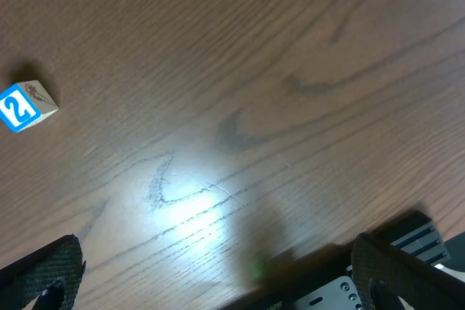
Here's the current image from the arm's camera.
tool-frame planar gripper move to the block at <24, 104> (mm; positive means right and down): (-148, -16)
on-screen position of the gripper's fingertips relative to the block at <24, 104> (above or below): below
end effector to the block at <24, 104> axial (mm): 141
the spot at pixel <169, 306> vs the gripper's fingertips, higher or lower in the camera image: lower
